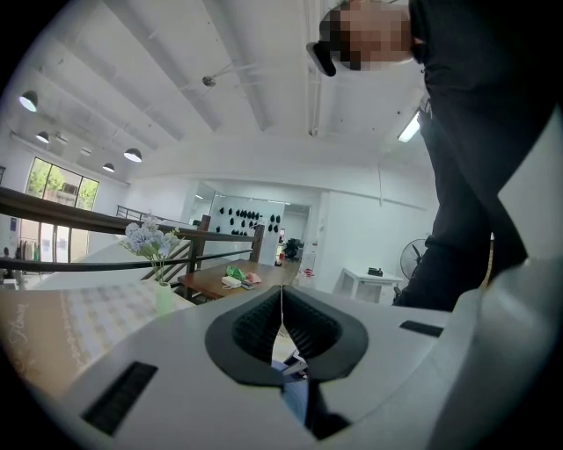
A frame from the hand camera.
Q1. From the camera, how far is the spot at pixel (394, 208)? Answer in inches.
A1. 87.1 inches.

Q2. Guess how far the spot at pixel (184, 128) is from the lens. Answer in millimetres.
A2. 2971 millimetres.

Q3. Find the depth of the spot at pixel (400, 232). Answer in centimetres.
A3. 214.4 centimetres.

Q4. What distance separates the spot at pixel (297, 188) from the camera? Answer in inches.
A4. 106.9 inches.

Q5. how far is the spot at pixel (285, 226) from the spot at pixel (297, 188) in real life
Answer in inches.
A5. 146.3 inches.

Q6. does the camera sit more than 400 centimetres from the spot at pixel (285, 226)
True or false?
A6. True.

